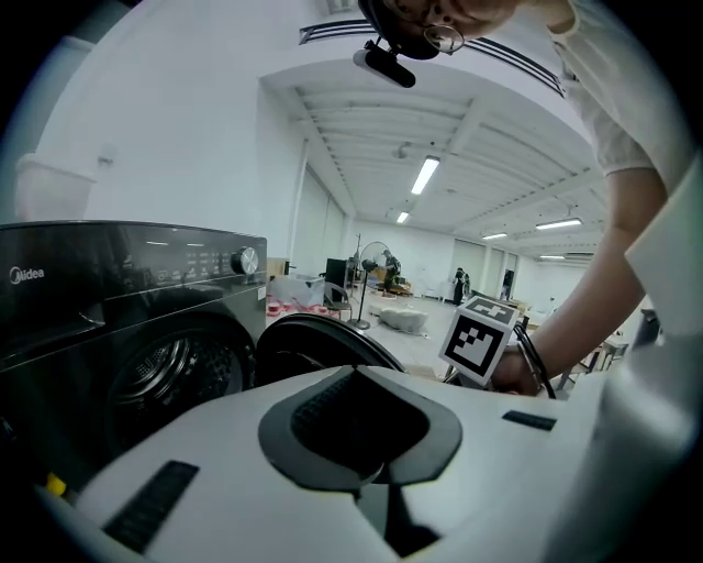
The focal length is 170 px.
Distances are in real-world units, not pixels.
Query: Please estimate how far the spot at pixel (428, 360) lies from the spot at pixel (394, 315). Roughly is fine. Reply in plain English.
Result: Best guess: 1.0 metres.
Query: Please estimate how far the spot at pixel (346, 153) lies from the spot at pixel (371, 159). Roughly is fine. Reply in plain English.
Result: Best guess: 0.5 metres.
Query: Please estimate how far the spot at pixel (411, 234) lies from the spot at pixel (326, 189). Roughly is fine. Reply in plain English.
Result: Best guess: 3.4 metres.
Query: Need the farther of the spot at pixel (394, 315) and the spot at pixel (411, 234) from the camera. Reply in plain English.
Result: The spot at pixel (411, 234) is further away.
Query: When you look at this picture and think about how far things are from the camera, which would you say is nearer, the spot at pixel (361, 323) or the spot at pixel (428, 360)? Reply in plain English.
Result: It's the spot at pixel (428, 360).
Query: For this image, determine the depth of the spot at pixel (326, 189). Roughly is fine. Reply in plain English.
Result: Its depth is about 3.6 metres.
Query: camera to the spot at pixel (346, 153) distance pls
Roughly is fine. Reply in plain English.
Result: Approximately 2.5 metres.
